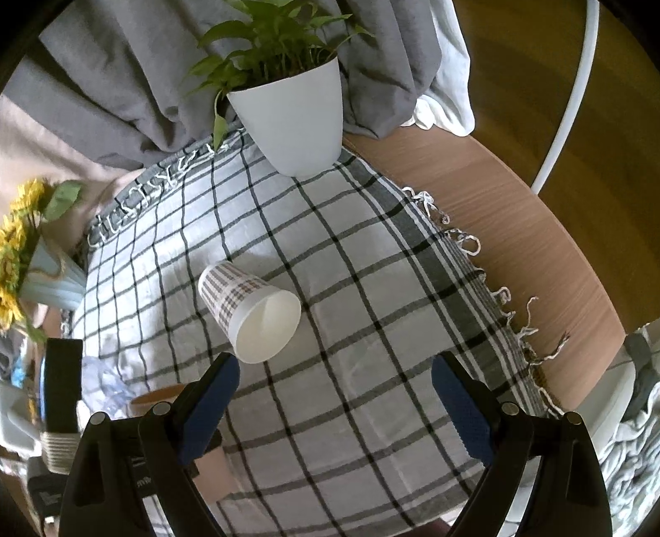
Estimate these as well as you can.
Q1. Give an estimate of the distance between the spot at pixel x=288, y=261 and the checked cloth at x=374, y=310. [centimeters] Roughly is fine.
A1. 11

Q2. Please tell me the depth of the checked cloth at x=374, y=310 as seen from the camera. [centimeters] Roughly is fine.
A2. 24

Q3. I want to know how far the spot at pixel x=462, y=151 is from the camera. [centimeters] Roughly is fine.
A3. 34

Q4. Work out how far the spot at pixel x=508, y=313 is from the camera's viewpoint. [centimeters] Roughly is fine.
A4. 20

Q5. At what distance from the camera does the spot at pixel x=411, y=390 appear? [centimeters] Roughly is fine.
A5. 20

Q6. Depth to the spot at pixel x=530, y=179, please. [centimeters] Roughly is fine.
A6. 28

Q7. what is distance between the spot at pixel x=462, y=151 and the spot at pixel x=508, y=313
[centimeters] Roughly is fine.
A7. 27

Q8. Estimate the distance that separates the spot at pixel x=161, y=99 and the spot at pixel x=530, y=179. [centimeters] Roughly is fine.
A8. 57

